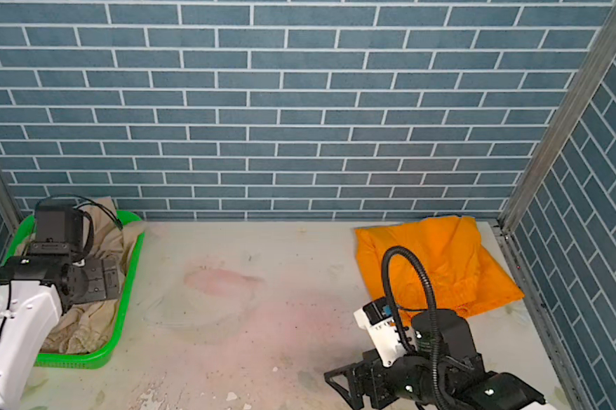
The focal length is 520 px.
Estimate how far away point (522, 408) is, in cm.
56.0
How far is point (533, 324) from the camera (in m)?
1.073
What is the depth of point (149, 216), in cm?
129.2
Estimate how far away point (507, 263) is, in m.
1.192
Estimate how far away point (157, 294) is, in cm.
110.7
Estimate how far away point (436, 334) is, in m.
0.615
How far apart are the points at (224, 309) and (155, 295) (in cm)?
15.3
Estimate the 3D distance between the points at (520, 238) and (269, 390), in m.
0.763
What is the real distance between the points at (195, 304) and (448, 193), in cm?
65.6
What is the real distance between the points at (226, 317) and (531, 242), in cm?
73.9
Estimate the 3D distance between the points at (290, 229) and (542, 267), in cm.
57.4
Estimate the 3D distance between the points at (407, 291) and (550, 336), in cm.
33.5
